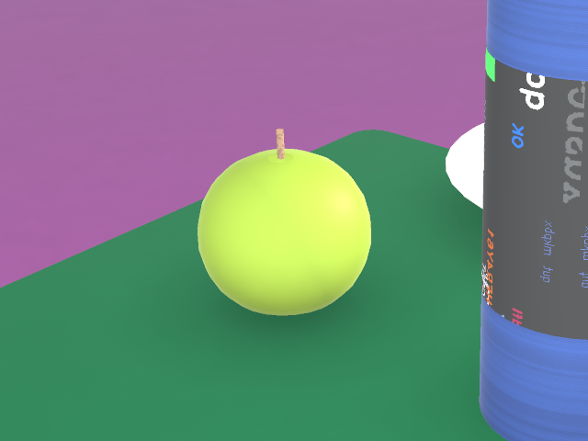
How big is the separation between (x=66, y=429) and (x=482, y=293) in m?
0.133

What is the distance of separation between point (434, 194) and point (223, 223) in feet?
0.465

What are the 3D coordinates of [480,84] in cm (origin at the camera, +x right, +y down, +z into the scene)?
(38.0, -27.9, 285.4)

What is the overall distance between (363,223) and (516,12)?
0.425 ft

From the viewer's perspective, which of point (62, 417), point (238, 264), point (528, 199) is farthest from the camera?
point (238, 264)

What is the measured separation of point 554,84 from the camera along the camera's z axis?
35.9cm

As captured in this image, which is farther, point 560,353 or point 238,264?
point 238,264

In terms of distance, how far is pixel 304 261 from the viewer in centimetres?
45.8

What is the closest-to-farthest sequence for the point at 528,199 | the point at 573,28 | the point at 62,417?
the point at 573,28, the point at 528,199, the point at 62,417

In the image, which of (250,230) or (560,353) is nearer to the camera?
(560,353)

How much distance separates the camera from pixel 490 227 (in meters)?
0.396

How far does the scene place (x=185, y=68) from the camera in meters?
3.019

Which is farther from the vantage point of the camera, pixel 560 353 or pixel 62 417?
pixel 62 417

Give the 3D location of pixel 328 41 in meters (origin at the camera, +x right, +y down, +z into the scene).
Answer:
(0.078, -0.403, 3.153)

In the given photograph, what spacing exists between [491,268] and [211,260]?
0.111 m

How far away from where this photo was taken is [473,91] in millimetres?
2815

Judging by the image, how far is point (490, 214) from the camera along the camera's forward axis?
39.4 centimetres

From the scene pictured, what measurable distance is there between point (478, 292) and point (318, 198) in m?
0.077

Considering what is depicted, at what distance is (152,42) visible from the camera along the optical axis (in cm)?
319.8

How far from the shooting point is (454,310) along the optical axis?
488 millimetres

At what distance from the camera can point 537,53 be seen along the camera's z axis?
0.359 meters

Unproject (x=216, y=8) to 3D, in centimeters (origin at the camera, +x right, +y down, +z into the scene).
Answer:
(-19.1, -52.0, 343.3)
